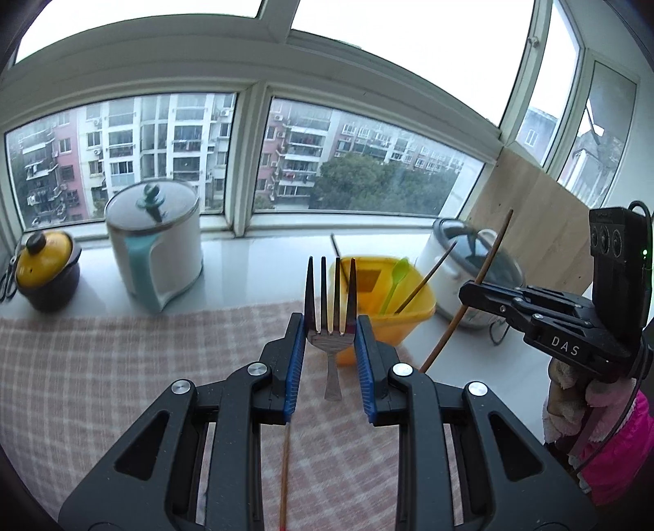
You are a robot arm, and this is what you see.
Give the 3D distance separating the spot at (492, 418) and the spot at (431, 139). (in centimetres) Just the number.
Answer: 75.6
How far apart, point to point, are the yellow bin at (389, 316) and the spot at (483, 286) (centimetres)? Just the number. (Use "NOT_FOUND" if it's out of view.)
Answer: 13.2
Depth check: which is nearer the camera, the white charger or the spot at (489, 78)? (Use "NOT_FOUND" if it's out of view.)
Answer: NOT_FOUND
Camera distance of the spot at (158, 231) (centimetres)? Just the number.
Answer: 28.5
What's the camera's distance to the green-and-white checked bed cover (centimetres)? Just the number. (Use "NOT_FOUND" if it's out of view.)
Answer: NOT_FOUND
